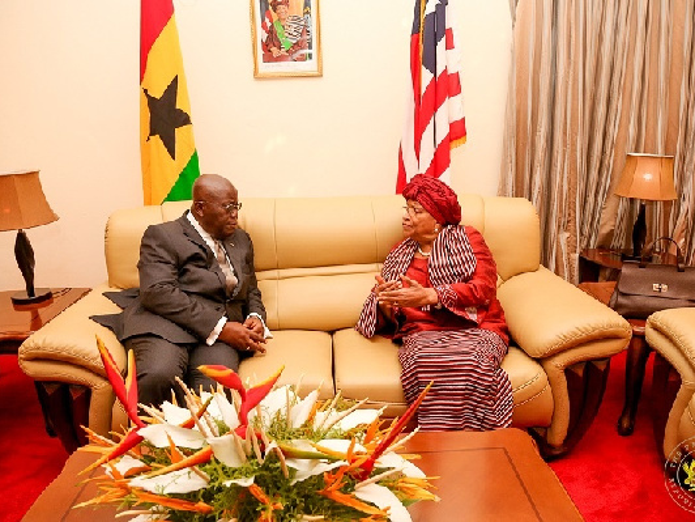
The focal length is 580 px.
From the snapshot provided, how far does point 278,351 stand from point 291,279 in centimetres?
44

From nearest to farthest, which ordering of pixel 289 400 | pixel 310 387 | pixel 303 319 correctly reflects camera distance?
pixel 289 400 → pixel 310 387 → pixel 303 319

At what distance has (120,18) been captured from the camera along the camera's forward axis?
3003 mm

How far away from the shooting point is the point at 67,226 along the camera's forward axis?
10.8ft

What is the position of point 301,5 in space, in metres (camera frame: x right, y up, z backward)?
(-0.24, 1.32, -3.00)

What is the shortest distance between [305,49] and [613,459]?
2.41 metres

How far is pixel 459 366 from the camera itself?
2.02 m

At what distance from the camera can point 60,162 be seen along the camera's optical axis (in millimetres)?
3180

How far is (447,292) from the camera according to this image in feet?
7.29

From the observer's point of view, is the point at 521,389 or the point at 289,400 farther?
the point at 521,389

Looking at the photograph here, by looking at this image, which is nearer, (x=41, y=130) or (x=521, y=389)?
(x=521, y=389)

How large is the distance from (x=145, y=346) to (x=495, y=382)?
1.25 metres

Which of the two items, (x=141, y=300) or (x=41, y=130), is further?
(x=41, y=130)

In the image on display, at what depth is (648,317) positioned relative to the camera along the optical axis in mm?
2273

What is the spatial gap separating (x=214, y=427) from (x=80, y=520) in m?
0.50

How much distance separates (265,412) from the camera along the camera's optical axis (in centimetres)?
115

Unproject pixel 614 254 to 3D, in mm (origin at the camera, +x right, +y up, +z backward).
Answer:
(1438, 35, -3090)

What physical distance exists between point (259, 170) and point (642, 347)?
2091 millimetres

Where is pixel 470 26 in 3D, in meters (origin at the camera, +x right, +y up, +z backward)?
(0.66, 1.25, -3.07)

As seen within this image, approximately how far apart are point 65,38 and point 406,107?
5.94 feet

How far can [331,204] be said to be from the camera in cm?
266

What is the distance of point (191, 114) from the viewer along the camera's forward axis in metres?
3.06

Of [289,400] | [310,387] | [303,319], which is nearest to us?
[289,400]
